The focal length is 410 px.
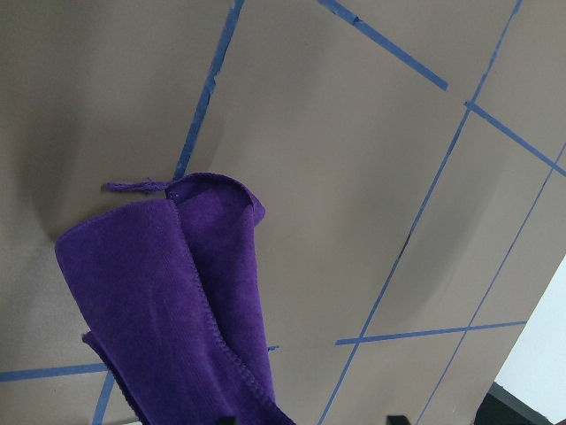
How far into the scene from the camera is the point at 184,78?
0.337 metres

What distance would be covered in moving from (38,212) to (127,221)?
83 mm

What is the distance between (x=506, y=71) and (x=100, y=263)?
2.019 ft

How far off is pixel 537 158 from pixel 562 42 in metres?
0.216

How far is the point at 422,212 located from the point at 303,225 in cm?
23.7

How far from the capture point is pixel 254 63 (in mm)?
368

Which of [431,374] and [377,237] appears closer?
[377,237]

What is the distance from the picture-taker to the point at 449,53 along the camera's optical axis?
0.519m

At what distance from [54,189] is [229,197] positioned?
13.6 cm

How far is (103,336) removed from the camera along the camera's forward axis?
260 millimetres

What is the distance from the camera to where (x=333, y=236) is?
531 mm

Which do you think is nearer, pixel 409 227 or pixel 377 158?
pixel 377 158

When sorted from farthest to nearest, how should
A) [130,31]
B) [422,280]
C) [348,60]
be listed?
[422,280], [348,60], [130,31]

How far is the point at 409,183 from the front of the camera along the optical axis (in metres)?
0.582

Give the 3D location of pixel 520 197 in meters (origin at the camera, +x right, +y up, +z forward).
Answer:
(0.474, 0.036, 0.822)

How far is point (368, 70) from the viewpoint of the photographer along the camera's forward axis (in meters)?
0.450

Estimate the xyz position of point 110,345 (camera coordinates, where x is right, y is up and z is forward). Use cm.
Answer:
(-10.8, -8.2, 25.7)

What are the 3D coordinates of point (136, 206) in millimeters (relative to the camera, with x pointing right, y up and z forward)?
(-103, 6, 290)

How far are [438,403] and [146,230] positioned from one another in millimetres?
1014

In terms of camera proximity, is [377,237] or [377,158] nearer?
[377,158]

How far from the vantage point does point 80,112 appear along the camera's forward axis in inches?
11.93

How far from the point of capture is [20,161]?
0.960 feet

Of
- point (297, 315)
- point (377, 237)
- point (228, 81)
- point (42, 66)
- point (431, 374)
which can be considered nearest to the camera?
point (42, 66)
